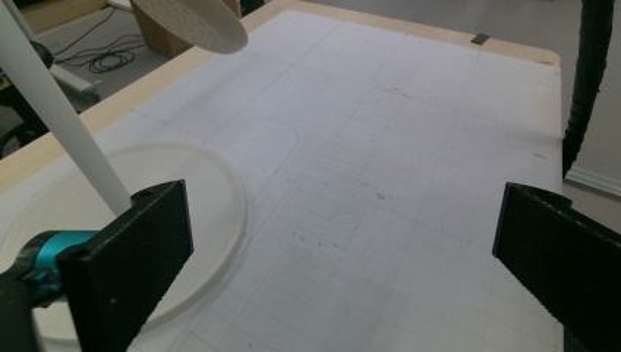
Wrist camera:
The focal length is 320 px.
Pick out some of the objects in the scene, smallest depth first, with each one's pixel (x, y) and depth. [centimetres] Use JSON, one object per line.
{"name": "white round stand", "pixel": [216, 194], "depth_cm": 30.8}
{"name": "cardboard box", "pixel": [155, 35], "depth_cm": 171.0}
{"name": "black cable", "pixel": [116, 54], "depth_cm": 177.3}

